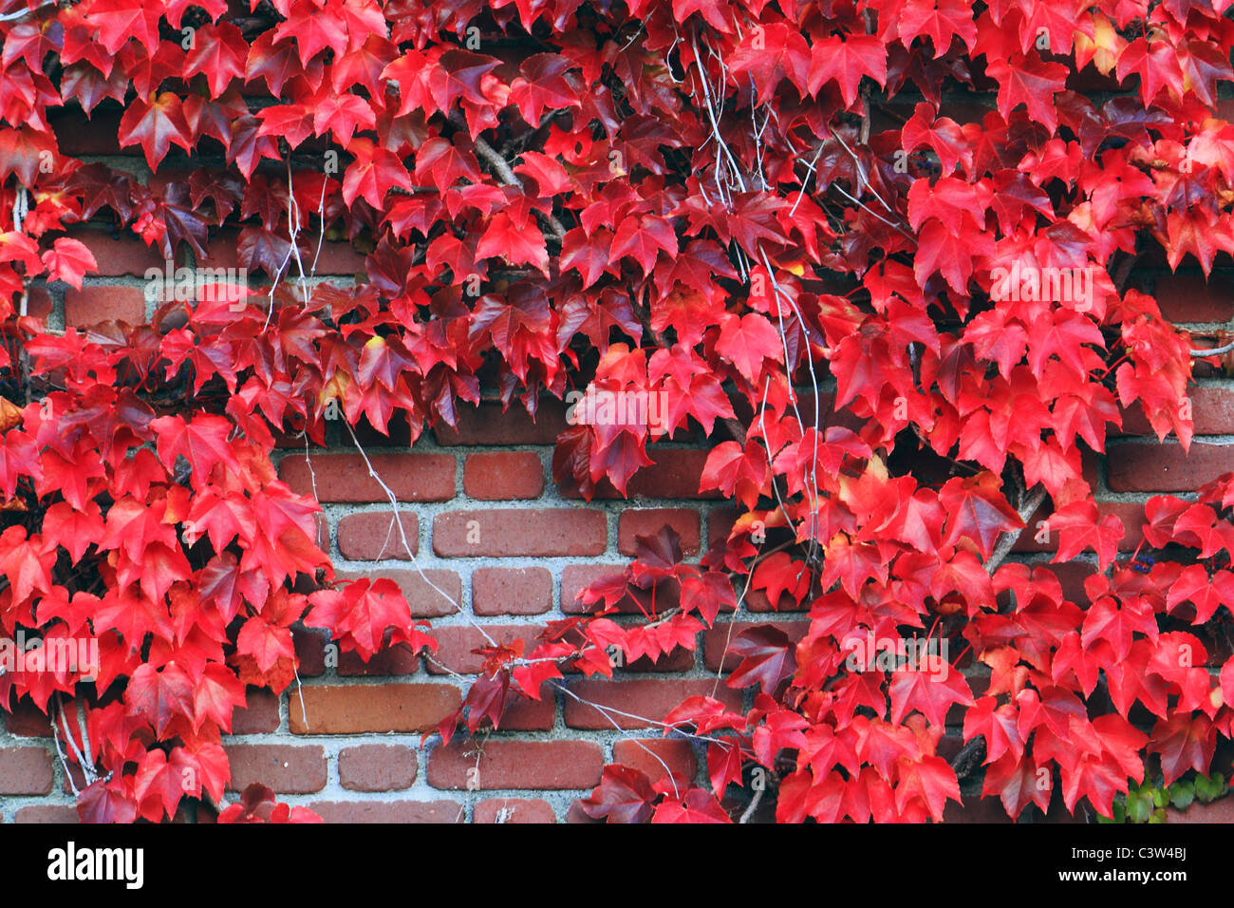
- The red brick at (516, 765) is how far from the camera?
- ~169cm.
- depth of the spot at (69, 144)
- ~171cm.
- What's the depth to the spot at (37, 5)?
- ~163cm.
